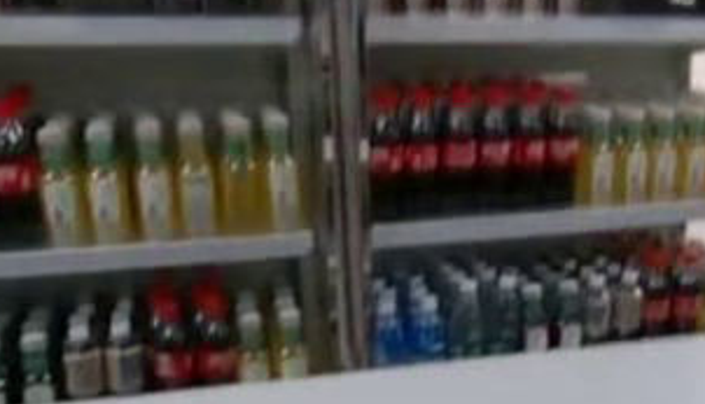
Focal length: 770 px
How far is the spot at (106,234) from where the picture was taken, in m? Round it. -> 1.3 metres
Find the real distance, not the image one, between the spot at (302,237) and the spot at (92,73). (in m) Round it. -> 0.6 metres
distance camera the spot at (381,309)
(in m) Round it. -> 1.4 metres
Which is further off, the spot at (92,73) or the spot at (302,237)? -> The spot at (92,73)
